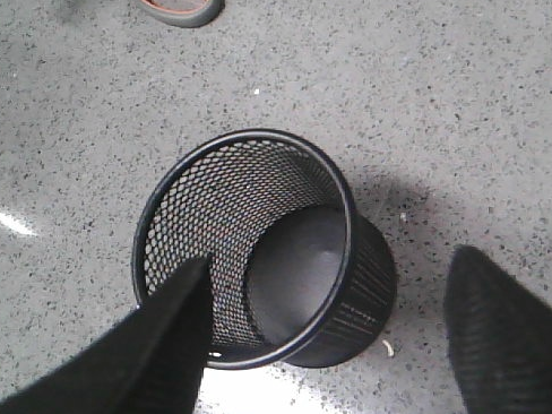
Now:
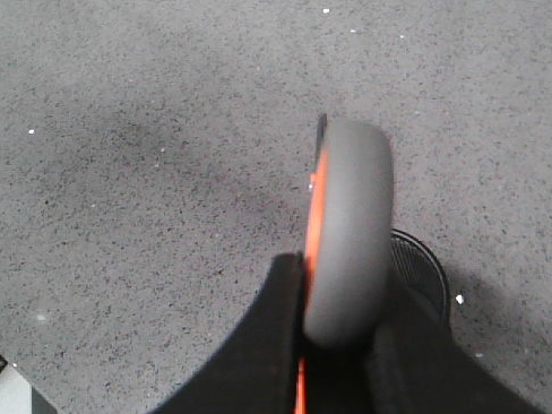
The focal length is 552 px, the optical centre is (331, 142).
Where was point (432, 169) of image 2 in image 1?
[358, 47]
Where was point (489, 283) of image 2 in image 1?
[442, 189]
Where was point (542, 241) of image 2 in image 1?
[511, 122]
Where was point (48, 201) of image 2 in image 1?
out of view
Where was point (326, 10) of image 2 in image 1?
out of view
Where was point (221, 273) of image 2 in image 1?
[89, 224]
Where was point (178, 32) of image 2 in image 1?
out of view
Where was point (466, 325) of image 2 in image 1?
[414, 250]
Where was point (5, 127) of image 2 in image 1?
out of view
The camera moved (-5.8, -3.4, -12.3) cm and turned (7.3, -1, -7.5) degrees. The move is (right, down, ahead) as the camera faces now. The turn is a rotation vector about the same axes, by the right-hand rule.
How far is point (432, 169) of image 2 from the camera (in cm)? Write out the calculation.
Match in image 1: (358, 47)
Lens distortion: small
Corrected for the turn = (358, 47) rotated by (-7.3, 1, 7.5) degrees = (375, 123)
Shift in x = 375 − 432 = -57 px
Pixels from centre = 375 − 331 = 44 px
Depth = (focal length × move right − pixels from centre × move ahead) / shift = (552 × (-5.8) − 44 × (-12.3)) / (-57) = (-3201.6 − (-541.2)) / (-57) = -2660.4 / (-57) = 46.7 cm
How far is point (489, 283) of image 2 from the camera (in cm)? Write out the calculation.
Match in image 1: (442, 189)
Lens distortion: small
Corrected for the turn = (442, 189) rotated by (-7.3, 1, 7.5) degrees = (443, 276)
Shift in x = 443 − 489 = -46 px
Pixels from centre = 443 − 331 = 112 px
Depth = (focal length × move right − pixels from centre × move ahead) / shift = (552 × (-5.8) − 112 × (-12.3)) / (-46) = (-3201.6 − (-1377.6)) / (-46) = -1824 / (-46) = 39.7 cm
